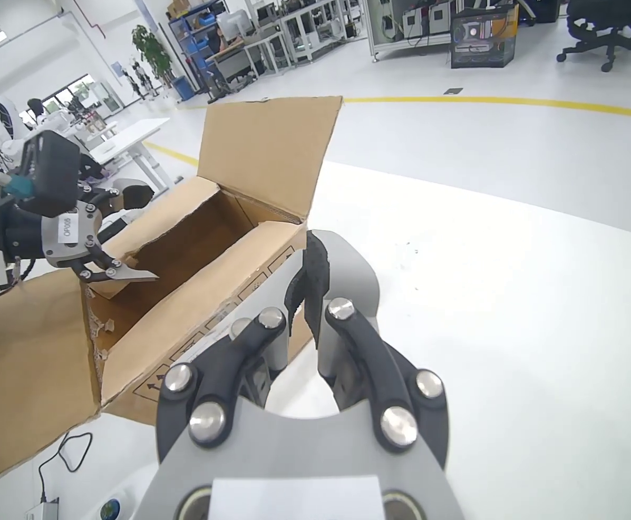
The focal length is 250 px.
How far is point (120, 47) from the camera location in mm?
4964

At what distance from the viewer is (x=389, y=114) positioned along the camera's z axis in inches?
80.72

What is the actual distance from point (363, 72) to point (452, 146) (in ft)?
7.169

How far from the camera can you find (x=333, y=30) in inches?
169.65

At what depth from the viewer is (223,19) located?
4.179 metres

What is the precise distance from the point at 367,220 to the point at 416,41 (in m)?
3.348

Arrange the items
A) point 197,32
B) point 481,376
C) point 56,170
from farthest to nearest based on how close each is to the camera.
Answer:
point 197,32
point 481,376
point 56,170

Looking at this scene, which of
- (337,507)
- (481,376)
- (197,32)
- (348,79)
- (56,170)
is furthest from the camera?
(197,32)

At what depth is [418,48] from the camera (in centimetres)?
289.7

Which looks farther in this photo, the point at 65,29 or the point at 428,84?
the point at 65,29

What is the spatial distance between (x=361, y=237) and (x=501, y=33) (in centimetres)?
271.6

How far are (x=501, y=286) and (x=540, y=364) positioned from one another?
9.5 centimetres

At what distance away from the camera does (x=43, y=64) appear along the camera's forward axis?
14.301ft

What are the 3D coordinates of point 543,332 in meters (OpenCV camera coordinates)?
(0.243, 0.078, 0.265)

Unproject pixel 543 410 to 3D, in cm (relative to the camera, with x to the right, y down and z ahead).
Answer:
(21.1, 14.0, 22.6)

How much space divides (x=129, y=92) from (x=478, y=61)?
705.7 centimetres

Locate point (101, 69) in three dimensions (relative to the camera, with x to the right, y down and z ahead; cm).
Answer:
(-479.5, -425.5, 500.8)

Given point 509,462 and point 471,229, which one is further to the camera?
point 471,229

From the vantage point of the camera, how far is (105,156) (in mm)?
1581

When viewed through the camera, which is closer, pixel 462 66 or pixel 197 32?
pixel 462 66

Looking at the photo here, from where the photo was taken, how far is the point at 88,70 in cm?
488.5

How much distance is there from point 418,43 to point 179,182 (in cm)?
304.3

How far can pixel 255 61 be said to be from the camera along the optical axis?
460.1cm
